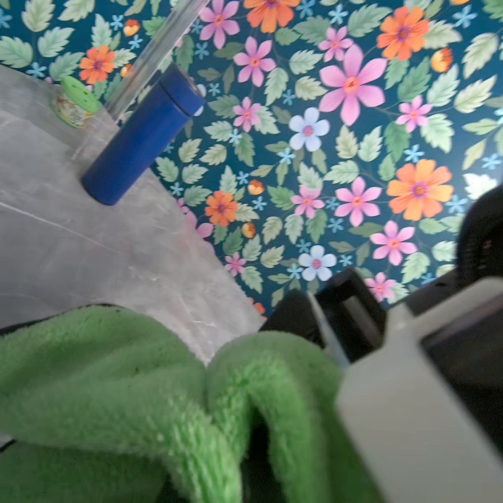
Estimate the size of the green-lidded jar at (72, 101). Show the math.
Actual size ≈ 7.8 cm
Edge pixels: (58, 115), (87, 88)
Apparent size = √((87 − 58)² + (115 − 88)²) = 40 px
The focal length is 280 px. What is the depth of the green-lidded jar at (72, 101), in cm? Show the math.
Distance from the camera = focal length × actual size / apparent size = 280 × 7.8 / 40 = 54.6 cm
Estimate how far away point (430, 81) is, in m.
0.55
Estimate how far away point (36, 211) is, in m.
0.35
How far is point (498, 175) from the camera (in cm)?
54.9
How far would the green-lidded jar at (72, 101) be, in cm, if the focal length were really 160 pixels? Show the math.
Distance from the camera = focal length × actual size / apparent size = 160 × 7.8 / 40 = 31.2 cm
